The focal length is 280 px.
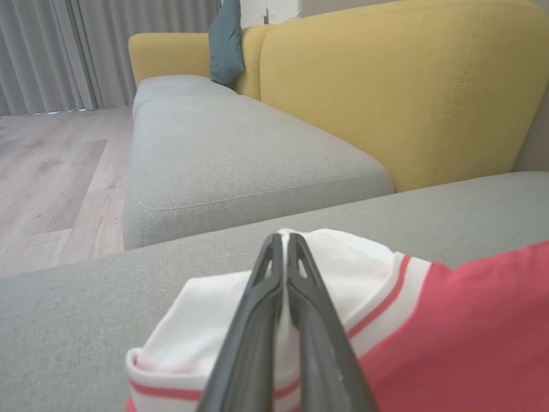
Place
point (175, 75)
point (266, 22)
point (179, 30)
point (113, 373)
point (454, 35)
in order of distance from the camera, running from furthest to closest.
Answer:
point (179, 30) → point (175, 75) → point (266, 22) → point (454, 35) → point (113, 373)

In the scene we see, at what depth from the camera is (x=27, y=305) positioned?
24.4cm

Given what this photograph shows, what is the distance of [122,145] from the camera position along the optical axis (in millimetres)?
1907

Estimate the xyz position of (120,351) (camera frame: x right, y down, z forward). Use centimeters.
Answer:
(-10.9, 10.3, 19.4)

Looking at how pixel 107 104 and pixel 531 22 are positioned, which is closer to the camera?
pixel 531 22

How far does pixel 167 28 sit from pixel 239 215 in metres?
3.378

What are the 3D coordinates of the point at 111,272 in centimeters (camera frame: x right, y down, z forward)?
(-16.2, 6.6, 27.8)

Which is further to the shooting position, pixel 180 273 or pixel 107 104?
pixel 107 104

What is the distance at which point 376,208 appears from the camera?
378 mm

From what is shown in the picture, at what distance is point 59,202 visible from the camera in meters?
1.207

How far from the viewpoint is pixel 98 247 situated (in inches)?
36.43

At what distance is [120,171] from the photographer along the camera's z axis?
150.2 cm

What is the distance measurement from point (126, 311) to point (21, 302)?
0.109 m

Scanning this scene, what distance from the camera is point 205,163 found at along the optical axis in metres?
0.566

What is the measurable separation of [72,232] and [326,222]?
103.0cm

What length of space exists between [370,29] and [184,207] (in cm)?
63.9

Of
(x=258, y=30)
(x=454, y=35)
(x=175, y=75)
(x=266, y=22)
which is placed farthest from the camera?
(x=175, y=75)

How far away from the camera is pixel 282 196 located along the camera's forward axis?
526 mm

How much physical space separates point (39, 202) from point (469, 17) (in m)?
1.567

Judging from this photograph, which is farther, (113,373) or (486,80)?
(486,80)

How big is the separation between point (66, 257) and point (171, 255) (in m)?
0.797

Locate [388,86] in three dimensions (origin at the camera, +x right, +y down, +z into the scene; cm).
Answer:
(26.9, -28.1, 65.7)

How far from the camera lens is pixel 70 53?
2793mm
